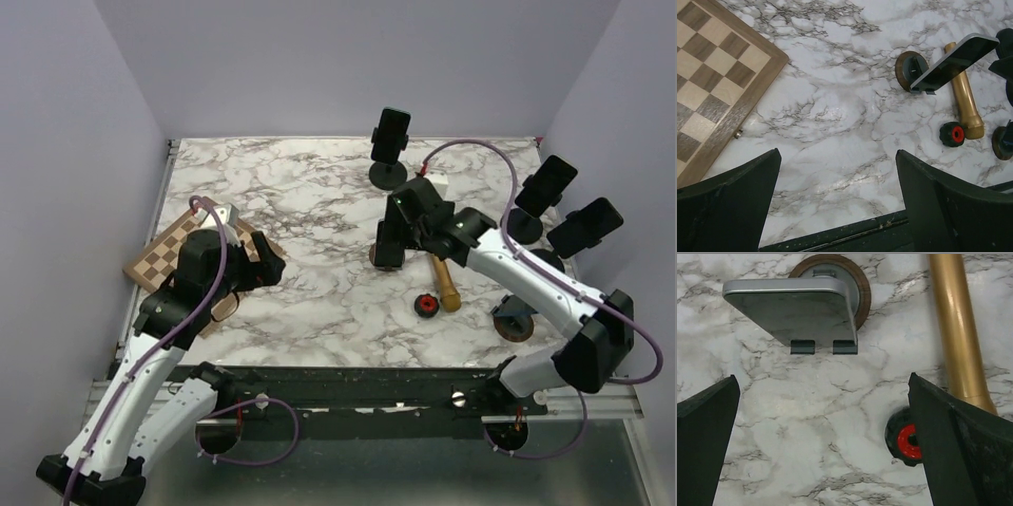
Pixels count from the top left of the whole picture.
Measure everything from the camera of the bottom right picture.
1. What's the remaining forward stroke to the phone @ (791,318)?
6.6 cm or so.
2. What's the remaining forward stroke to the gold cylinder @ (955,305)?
12.3 cm or so.
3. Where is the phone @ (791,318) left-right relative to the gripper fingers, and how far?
Roughly 2.3 cm left for the phone @ (791,318).
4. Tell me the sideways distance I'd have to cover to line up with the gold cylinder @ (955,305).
Best guess: 11.9 cm right.
